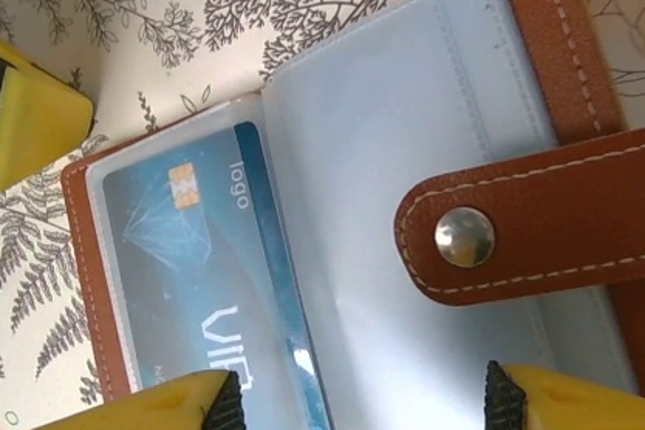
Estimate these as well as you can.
[request] The blue credit card at (206, 277) - right of the hand or not? Return a boolean.
[reply] false
[request] Tell me how much farther the gripper must advance to line up with the blue credit card at (206, 277). (Unit: centimeters)
[reply] 5.9cm
